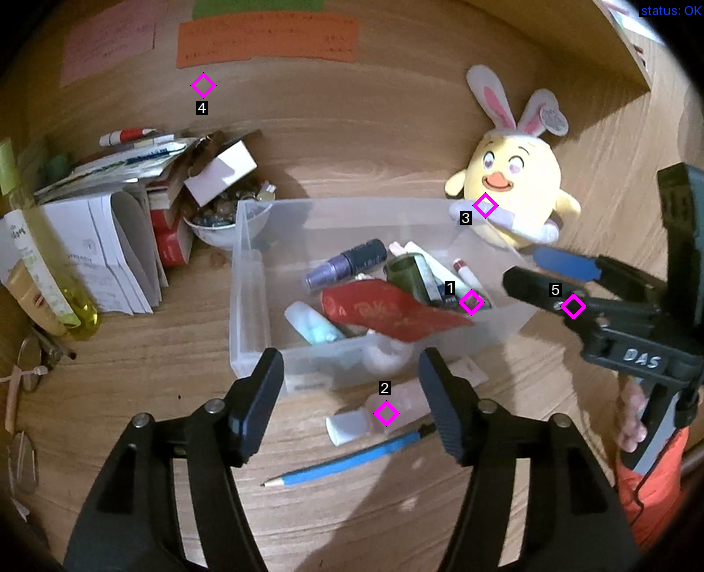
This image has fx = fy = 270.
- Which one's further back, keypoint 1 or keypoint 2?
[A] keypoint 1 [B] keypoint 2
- [A] keypoint 1
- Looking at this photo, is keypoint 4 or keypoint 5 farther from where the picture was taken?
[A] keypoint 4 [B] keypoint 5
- [A] keypoint 4
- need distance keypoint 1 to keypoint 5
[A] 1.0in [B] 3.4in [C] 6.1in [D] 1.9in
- [C] 6.1in
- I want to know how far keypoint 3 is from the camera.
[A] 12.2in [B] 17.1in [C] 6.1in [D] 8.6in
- [A] 12.2in
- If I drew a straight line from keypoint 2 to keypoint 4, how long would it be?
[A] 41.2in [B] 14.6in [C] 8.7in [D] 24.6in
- [B] 14.6in
